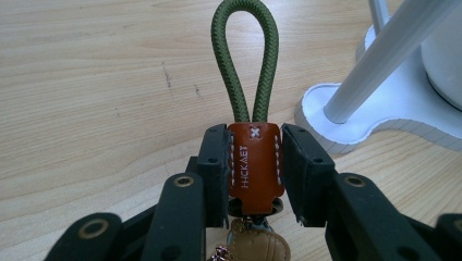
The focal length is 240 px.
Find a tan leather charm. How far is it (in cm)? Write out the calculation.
Pixel: (257, 245)
Endpoints: (231, 239), (283, 239)
Size in the image = 283 - 231 = 52 px
True size ≈ 2.1 cm
Distance = focal length * true size / size in the image = 240 * 2.1 / 52 = 9.7 cm
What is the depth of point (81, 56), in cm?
19.7
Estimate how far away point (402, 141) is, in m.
0.199
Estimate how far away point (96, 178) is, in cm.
15.0
